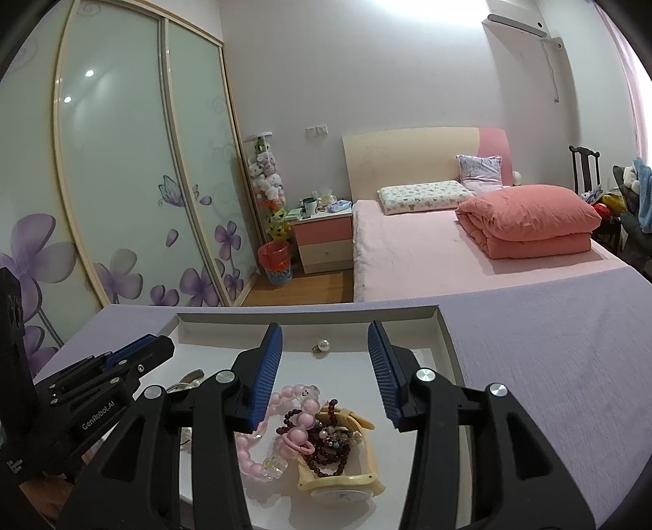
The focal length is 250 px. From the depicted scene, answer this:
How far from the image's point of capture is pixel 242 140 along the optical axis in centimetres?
194.4

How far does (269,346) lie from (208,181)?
1735 millimetres

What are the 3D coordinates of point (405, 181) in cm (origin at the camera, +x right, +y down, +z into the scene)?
(64.5, -67.4, 189.3)

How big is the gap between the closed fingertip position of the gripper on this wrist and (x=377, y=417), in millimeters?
100

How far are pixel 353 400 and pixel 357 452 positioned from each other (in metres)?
0.062

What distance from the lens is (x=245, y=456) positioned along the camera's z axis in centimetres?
13.8

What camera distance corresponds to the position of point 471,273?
855mm

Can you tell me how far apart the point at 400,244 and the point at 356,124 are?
1.219 m

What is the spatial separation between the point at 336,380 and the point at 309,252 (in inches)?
69.96

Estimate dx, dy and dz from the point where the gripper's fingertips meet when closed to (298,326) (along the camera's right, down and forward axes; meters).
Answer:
(-0.030, 0.030, 0.136)

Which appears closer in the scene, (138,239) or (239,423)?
(239,423)

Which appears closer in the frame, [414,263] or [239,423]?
[239,423]

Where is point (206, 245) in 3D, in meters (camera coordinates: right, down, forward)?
(-0.749, -0.121, 1.456)

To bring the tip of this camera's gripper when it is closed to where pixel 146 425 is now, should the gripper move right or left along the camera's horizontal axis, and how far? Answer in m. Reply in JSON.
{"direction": "left", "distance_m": 0.055}

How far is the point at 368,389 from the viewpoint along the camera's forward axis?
0.195 m

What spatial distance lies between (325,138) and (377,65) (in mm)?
808

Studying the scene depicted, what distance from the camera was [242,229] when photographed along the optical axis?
1974 mm

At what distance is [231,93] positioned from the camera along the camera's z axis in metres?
1.762

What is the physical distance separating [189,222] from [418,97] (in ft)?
6.434

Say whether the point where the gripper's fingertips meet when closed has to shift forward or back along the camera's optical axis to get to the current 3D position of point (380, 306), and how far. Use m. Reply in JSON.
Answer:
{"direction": "forward", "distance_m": 0.124}

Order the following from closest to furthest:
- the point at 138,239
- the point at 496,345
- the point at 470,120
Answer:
the point at 496,345 < the point at 138,239 < the point at 470,120

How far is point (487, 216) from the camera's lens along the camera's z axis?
0.906 metres

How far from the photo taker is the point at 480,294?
0.907ft

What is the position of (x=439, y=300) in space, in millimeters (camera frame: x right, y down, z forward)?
(141, 44, 286)

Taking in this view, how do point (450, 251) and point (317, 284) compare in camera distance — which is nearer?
point (450, 251)

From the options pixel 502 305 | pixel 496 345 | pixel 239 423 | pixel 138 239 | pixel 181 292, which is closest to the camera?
pixel 239 423

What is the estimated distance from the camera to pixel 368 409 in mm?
177
